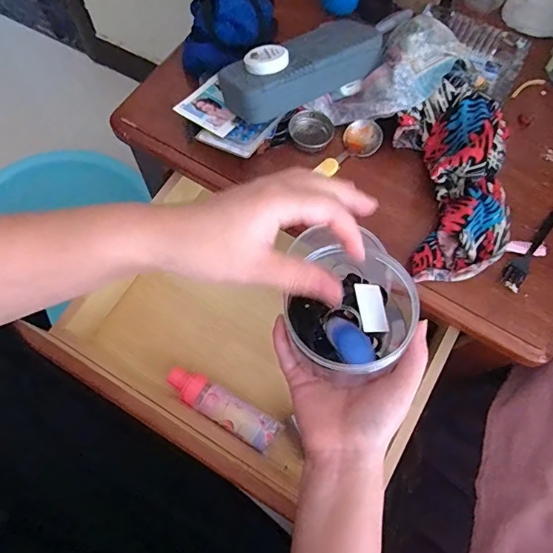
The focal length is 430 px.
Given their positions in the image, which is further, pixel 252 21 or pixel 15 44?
pixel 15 44

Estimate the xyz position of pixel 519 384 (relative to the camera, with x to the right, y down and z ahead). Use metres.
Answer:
(0.265, 0.118, 0.474)

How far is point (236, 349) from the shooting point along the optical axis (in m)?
0.525

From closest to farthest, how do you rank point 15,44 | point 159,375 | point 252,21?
point 252,21 < point 159,375 < point 15,44

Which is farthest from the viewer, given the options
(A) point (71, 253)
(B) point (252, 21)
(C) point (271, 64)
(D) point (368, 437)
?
(B) point (252, 21)

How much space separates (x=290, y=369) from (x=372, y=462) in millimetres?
94

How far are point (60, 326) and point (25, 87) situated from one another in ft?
3.361

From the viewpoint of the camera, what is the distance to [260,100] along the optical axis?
0.385 meters

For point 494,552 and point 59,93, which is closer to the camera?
point 494,552

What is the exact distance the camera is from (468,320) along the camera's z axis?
402mm

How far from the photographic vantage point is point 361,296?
35.3 cm

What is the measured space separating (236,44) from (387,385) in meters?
0.355

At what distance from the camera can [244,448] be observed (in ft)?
1.481

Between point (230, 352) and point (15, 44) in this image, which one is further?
point (15, 44)

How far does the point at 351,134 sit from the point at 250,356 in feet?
0.909

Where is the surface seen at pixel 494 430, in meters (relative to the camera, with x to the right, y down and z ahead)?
(0.237, 0.167, 0.473)

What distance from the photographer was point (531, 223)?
16.77 inches

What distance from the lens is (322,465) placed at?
31.4 cm

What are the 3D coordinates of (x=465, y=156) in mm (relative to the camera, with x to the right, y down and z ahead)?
(169, -107, 387)

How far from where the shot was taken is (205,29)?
43.9 cm

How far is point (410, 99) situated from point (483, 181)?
0.346 feet

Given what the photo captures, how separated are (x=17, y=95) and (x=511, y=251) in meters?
1.296

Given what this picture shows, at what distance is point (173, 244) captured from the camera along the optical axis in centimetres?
25.4
